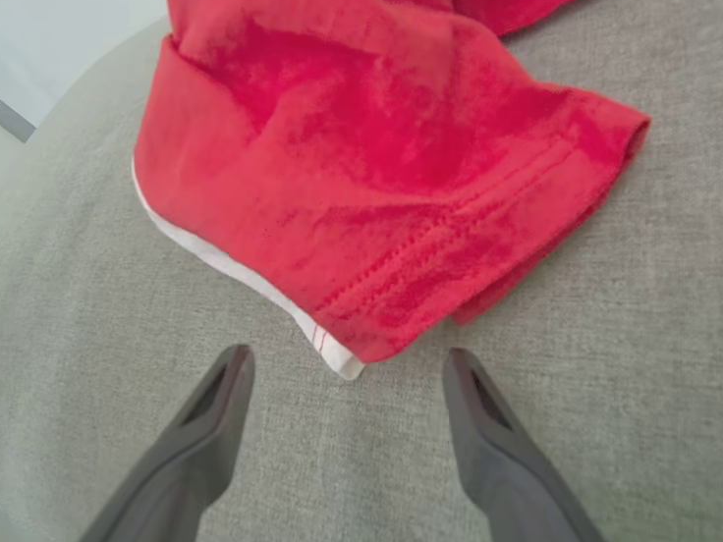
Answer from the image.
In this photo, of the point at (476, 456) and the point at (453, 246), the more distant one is the point at (453, 246).
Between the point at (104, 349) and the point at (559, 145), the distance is 18.5 centimeters.
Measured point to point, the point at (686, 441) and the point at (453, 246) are 5.9 centimeters apart.
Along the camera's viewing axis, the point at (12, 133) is 107.8 centimeters out.
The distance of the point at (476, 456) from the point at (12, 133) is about 131.6 centimeters.
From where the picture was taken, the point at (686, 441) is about 8.8 centimeters away.
